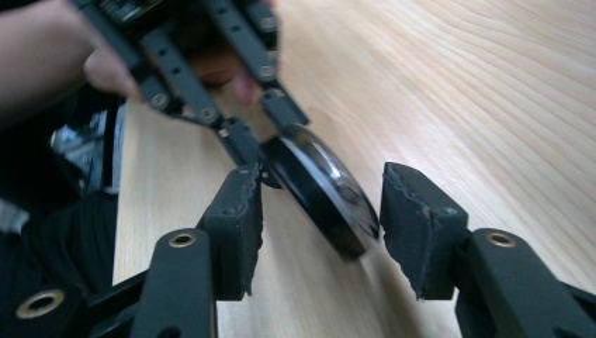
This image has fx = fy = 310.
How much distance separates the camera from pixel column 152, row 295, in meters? around 0.052 meters
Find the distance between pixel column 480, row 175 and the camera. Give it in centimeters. around 13.1 centimeters
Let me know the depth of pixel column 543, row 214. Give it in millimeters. around 115 millimeters
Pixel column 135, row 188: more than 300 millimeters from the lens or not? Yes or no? no
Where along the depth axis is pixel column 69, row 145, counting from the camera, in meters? around 1.412 meters
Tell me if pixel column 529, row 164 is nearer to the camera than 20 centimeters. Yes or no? yes
